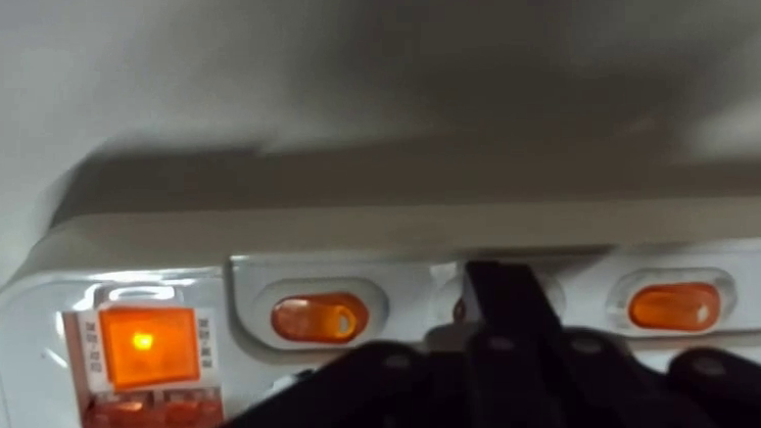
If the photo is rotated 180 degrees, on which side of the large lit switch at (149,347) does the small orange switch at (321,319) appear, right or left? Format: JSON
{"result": "left"}

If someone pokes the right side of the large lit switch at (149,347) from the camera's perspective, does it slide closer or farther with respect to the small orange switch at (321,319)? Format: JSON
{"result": "farther"}

